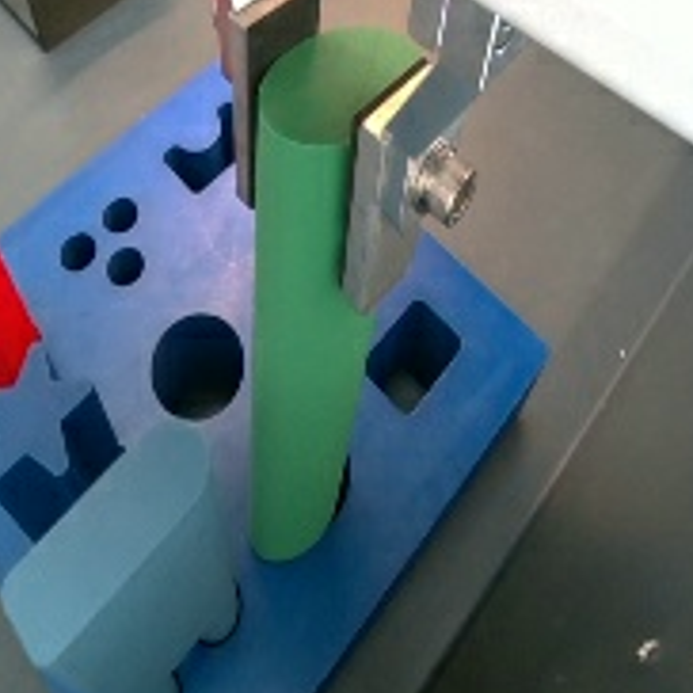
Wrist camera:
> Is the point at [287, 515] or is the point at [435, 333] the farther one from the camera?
The point at [435, 333].
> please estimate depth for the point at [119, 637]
5.7 inches.
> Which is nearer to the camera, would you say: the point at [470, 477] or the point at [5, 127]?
The point at [470, 477].
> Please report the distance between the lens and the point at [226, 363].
12.1 inches.
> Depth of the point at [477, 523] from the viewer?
11.9 inches.
